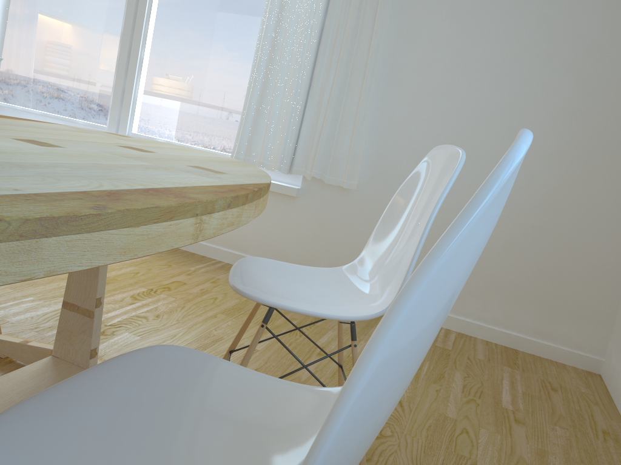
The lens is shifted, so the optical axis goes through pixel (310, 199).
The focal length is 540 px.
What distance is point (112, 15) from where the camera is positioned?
3559mm

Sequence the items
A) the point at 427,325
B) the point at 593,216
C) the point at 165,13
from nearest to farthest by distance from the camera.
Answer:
the point at 427,325 → the point at 593,216 → the point at 165,13

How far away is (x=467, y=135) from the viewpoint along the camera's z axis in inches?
109

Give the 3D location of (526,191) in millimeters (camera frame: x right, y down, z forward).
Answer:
(1075, -35, 2677)

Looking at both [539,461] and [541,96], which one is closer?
[539,461]

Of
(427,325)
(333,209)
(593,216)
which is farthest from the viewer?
(333,209)

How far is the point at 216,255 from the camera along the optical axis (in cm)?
326

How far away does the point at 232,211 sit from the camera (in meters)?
0.94

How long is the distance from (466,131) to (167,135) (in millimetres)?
1859

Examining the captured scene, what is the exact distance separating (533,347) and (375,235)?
1584 millimetres

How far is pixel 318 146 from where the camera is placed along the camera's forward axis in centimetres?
289

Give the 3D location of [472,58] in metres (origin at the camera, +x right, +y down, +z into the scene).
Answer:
(0.82, -0.71, 2.73)

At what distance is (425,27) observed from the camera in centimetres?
280

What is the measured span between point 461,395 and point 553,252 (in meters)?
1.00

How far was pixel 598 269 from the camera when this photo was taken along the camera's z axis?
2.58 meters

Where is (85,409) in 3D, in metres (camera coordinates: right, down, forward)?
(-0.28, 0.27, 0.68)

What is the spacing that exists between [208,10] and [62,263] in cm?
304

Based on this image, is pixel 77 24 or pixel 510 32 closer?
pixel 510 32

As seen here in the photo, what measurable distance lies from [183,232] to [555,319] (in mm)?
2409

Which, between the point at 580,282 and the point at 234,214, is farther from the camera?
the point at 580,282

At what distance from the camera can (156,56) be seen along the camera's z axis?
3.46m

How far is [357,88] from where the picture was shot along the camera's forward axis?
9.41ft

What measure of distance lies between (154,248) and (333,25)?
2423 mm
